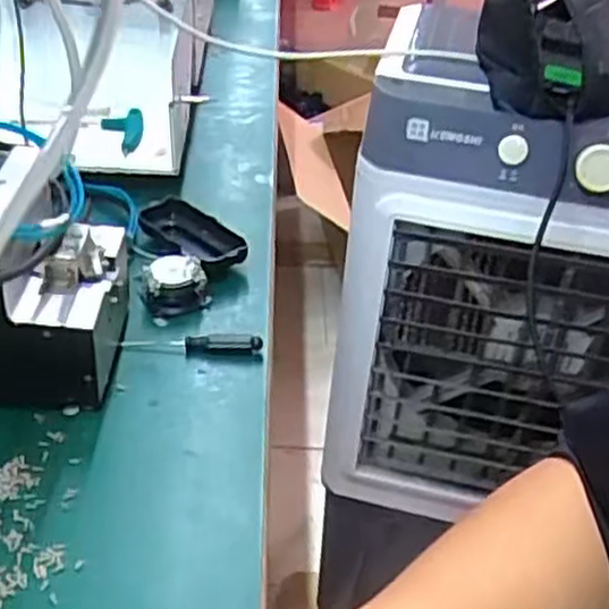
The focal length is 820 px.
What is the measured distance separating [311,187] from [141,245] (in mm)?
1215

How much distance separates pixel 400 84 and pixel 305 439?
0.937 meters

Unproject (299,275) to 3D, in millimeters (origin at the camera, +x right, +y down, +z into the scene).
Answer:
(-11, -69, 1936)

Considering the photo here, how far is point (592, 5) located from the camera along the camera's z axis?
0.760m

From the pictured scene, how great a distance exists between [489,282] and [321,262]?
3.986 ft

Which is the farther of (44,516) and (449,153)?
(449,153)

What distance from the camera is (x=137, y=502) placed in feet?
1.755

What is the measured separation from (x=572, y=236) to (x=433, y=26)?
10.55 inches

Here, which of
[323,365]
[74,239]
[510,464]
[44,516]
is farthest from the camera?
[323,365]

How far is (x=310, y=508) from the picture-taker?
140.0 centimetres

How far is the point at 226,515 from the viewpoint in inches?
21.16

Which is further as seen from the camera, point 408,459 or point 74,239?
point 408,459

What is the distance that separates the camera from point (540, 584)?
383 millimetres

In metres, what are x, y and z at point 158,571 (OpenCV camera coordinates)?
(-0.089, 0.162, 0.503)

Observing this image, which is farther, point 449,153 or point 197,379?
point 449,153

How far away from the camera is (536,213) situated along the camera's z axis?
724 mm

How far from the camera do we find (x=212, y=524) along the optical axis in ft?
1.744

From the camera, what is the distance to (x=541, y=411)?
858 mm

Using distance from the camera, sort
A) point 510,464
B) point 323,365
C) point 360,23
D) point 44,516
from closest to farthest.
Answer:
point 44,516 < point 510,464 < point 323,365 < point 360,23

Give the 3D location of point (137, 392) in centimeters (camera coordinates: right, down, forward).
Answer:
(-12.4, 6.6, 61.0)

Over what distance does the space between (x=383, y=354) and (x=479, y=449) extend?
16.9 cm

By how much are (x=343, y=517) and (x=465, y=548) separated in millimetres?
634

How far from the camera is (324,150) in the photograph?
195.3 centimetres
